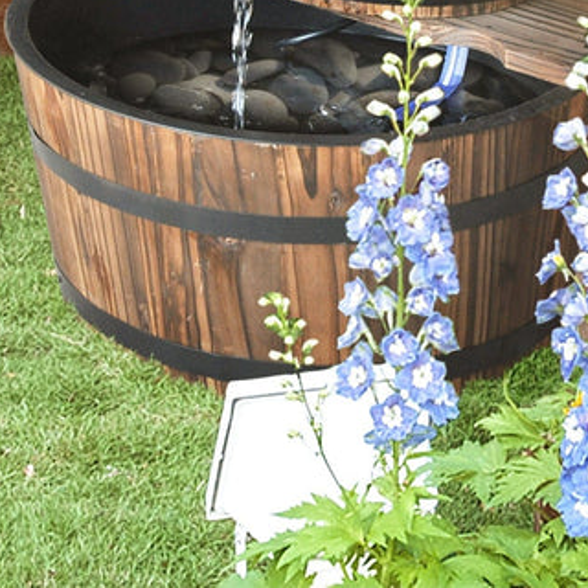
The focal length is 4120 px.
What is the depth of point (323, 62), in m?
3.66
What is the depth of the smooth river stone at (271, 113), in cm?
355.5
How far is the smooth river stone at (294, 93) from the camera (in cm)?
360.5
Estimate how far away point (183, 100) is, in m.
3.56
